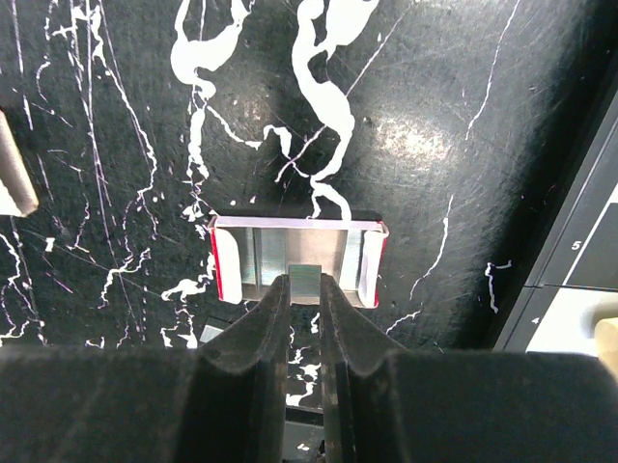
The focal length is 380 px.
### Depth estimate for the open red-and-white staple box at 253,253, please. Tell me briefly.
Its depth is about 15.6 centimetres.

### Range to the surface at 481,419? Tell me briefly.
About 3.0 centimetres.

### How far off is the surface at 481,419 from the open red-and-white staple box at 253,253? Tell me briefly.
My estimate is 13.2 centimetres.

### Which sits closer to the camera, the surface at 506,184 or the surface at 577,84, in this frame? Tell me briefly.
The surface at 577,84 is nearer the lens.

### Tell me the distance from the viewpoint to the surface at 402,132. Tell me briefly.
Depth: 13.5 centimetres.

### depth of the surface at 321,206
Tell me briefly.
Estimated at 15.2 centimetres.

